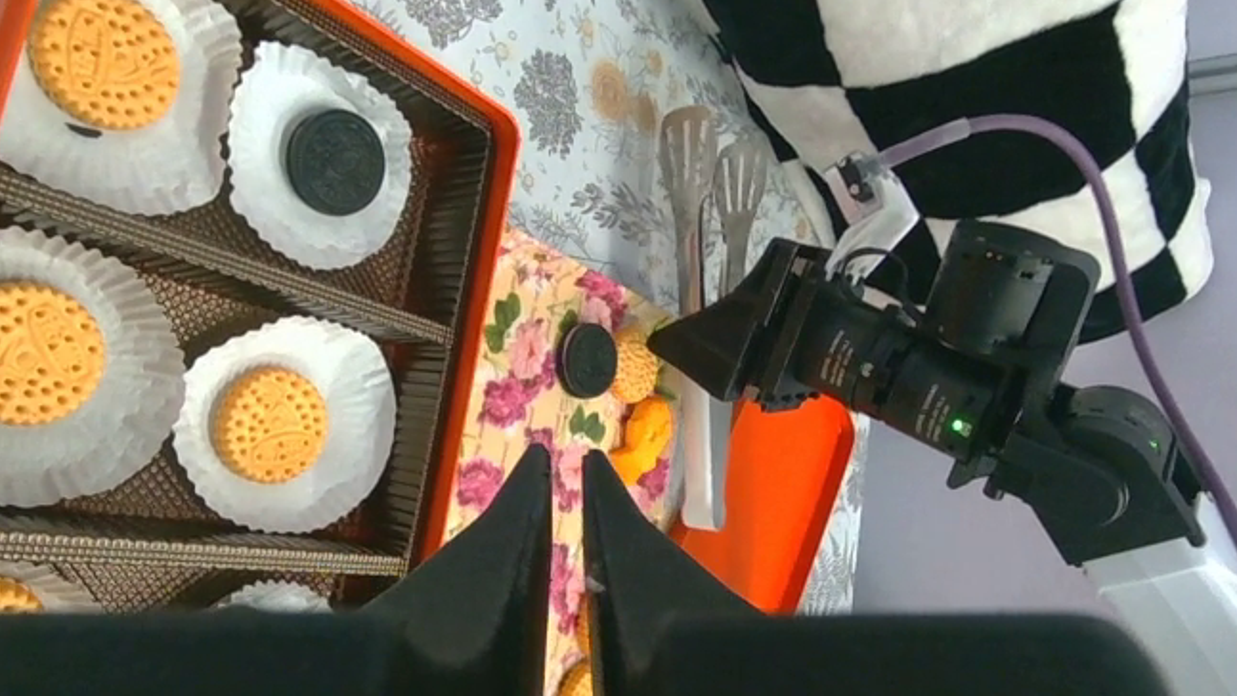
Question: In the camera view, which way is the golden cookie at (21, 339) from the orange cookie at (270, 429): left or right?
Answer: Left.

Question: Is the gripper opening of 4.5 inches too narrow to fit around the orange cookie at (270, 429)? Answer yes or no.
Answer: No.

